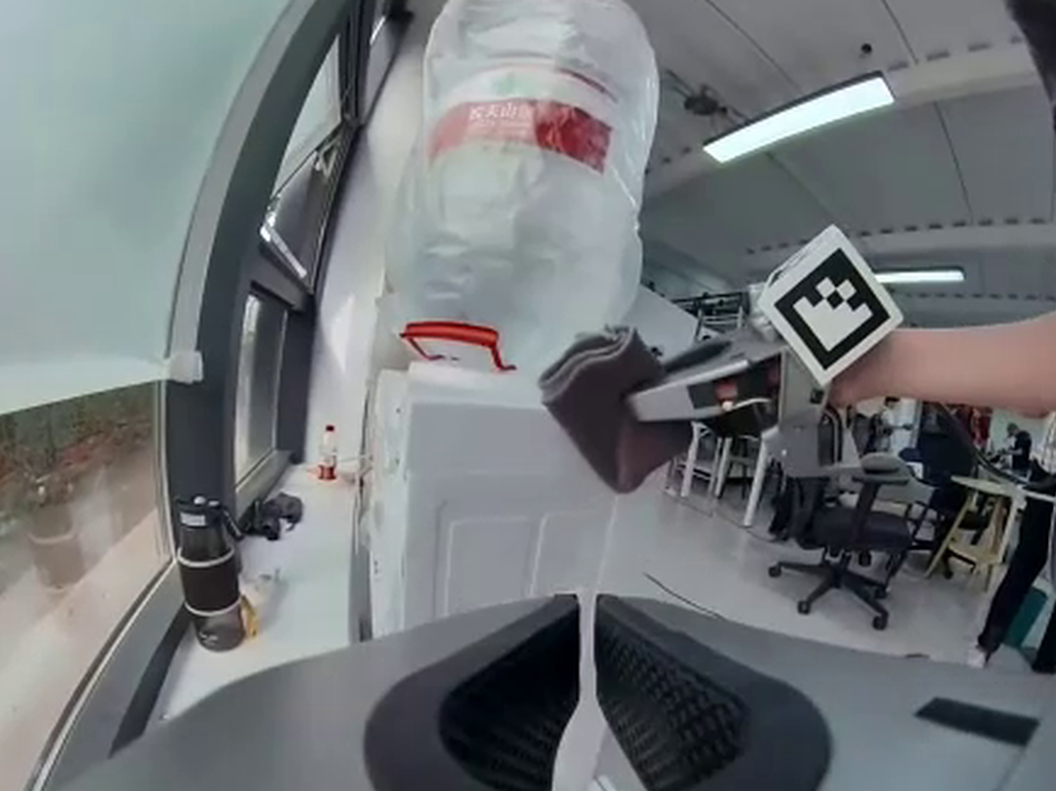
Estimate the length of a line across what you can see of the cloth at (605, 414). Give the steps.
Physical size ≈ 7.8 cm
Edge pixels: (572, 440), (655, 376)
Size in the image = sqrt((655 - 572)^2 + (440 - 376)^2) = 105 px
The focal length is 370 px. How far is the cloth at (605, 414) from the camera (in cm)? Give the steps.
Distance from the camera = focal length * physical size / size in the image = 370 * 7.8 / 105 = 27.5 cm
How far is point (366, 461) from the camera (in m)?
1.340
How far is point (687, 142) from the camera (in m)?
2.426
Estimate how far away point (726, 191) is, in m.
2.907
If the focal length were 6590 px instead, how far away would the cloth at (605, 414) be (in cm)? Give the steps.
Distance from the camera = focal length * physical size / size in the image = 6590 * 7.8 / 105 = 489.5 cm
